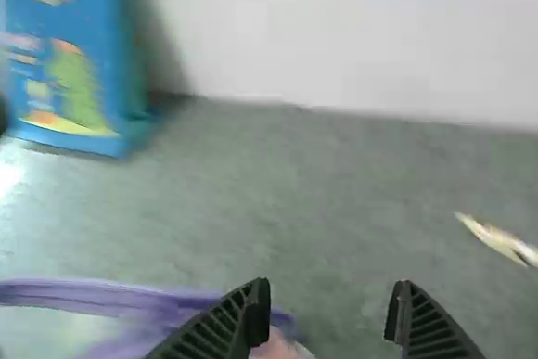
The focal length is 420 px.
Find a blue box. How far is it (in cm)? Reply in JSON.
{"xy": [70, 70], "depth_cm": 47.3}
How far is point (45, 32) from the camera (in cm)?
46.5
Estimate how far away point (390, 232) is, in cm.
34.8
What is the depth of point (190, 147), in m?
0.465
